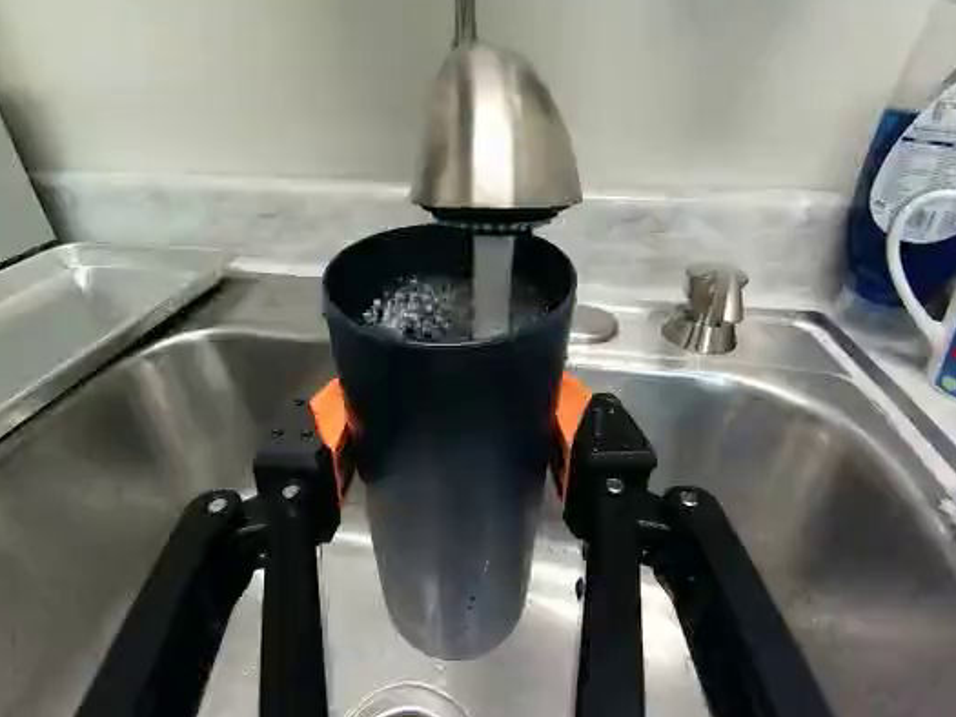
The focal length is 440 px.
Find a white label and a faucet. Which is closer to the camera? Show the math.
White label: at (938, 161), depth ≈ 28.5 cm
Faucet: at (705, 321), depth ≈ 32.9 cm
Depths: 28.5 < 32.9
Closer: white label
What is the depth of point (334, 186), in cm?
44.5
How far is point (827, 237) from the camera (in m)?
0.369
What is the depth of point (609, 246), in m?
0.409
